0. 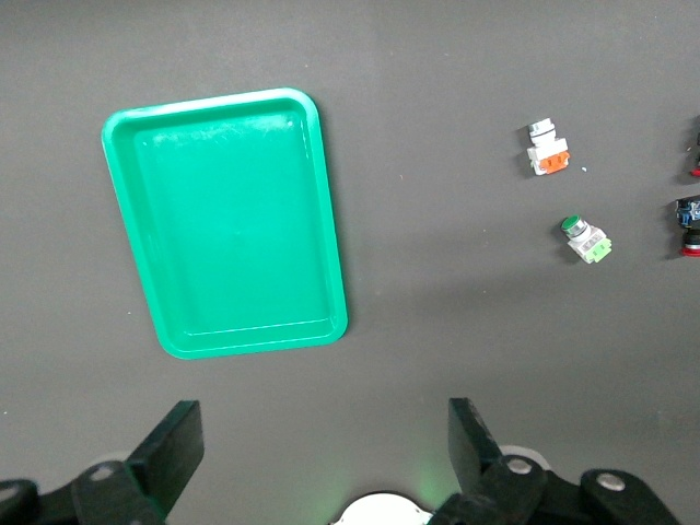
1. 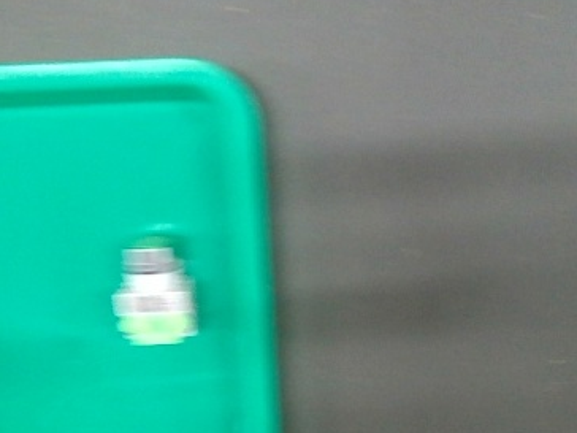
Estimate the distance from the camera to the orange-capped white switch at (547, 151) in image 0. 50.8 cm
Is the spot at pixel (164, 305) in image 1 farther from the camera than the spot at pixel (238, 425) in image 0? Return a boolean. false
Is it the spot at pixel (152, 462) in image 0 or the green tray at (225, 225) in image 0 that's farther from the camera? the green tray at (225, 225) in image 0
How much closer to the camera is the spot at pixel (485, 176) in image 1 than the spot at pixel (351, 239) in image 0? 19.2 cm
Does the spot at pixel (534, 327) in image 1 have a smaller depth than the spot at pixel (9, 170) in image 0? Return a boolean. true
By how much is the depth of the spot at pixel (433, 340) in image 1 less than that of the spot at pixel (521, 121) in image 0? 12.1 cm
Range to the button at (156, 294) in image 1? 36.4 cm
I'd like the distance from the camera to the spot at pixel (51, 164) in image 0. 54.3 cm
